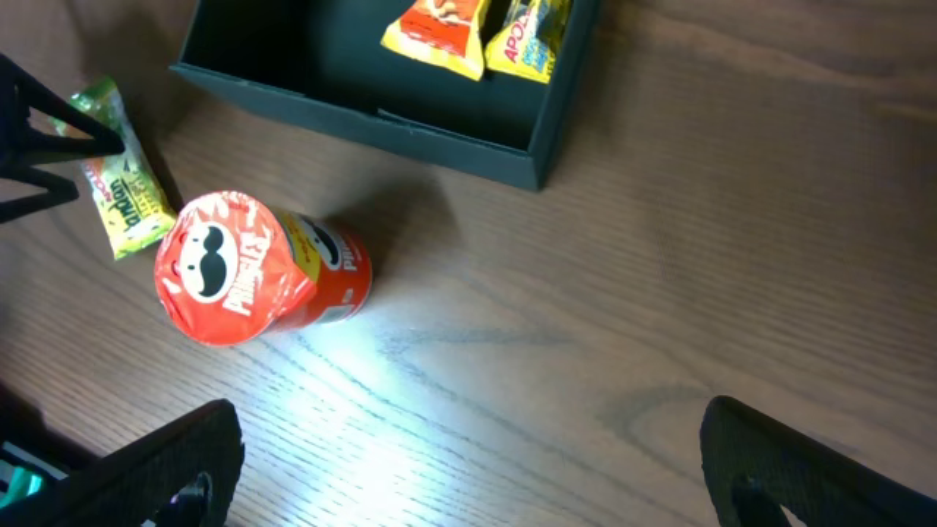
[request] Which way could the yellow Apollo packet seen at (x=431, y=35) slide in the image and risk hitting the green packet seen at (x=138, y=217), right or left?
[reply] left
[request] A person facing the same way as the camera: which side of the yellow Apollo packet seen at (x=431, y=35) is the green packet seen at (x=138, y=217) on for them, right or left?
[reply] left
[request] If you pan a magnifier downward starting at the photo's top edge, which of the yellow Apollo packet seen at (x=431, y=35) or the green packet seen at (x=138, y=217) does it pass over first?
[reply] the yellow Apollo packet
